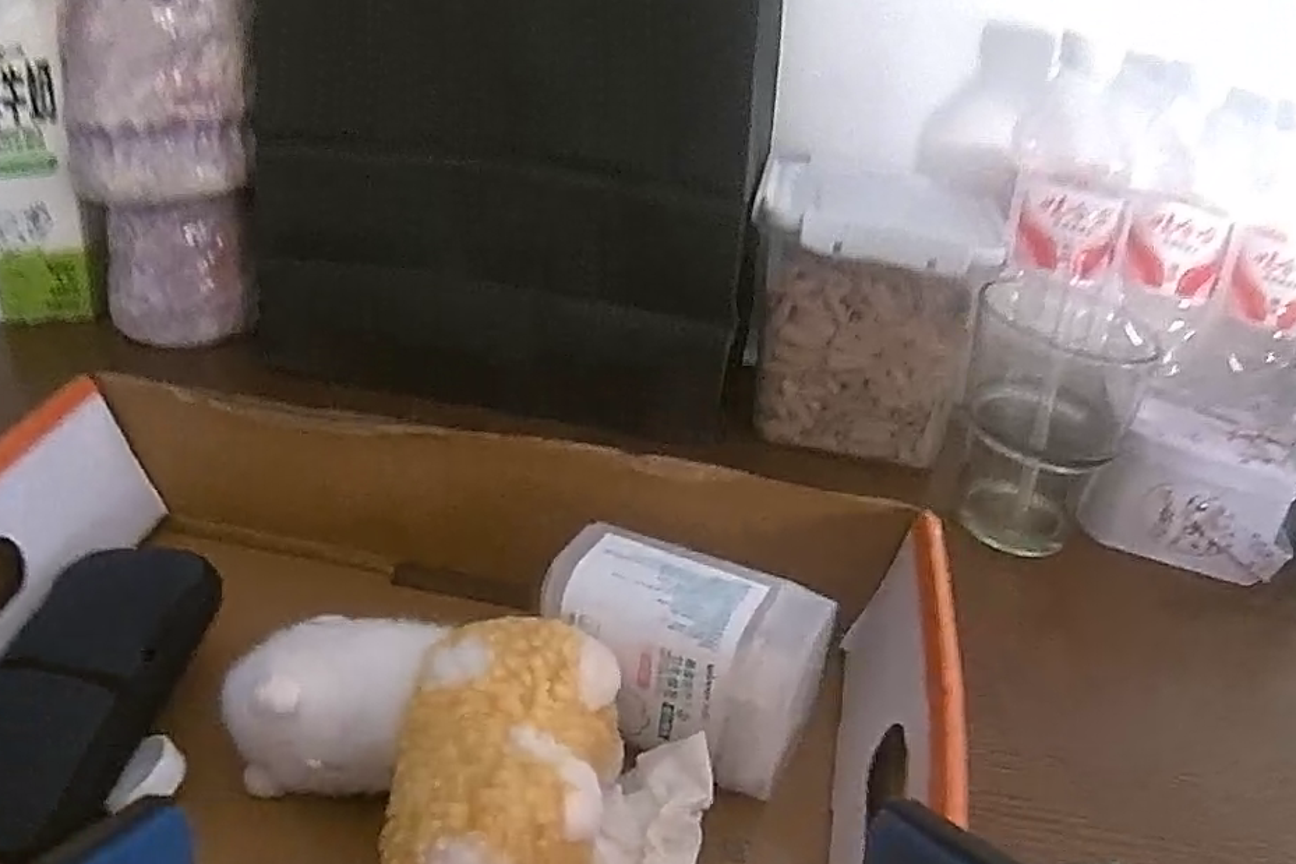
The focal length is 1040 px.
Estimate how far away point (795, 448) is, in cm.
50.7
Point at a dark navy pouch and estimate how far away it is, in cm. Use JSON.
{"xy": [56, 686], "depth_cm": 30.2}
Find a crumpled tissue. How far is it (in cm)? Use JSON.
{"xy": [649, 853], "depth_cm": 27.5}
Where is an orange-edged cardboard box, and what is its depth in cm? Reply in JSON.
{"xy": [939, 655], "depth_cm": 27.6}
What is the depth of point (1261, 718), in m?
0.354
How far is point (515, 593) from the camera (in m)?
0.398
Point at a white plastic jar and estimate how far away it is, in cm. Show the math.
Pixel: (699, 627)
Edges: (635, 744), (716, 558)
Size in pixels = sqrt((716 - 635)**2 + (744 - 558)**2) = 203 px
True size ~ 6.1 cm
Depth = focal length * true size / size in pixels = 1040 * 6.1 / 203 = 31.3 cm
